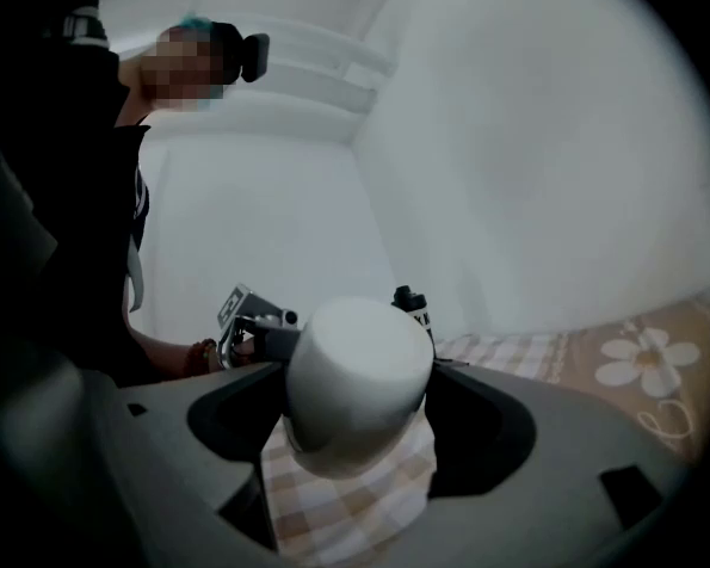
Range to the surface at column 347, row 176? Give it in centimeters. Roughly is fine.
85
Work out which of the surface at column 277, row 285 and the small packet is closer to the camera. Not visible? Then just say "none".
none
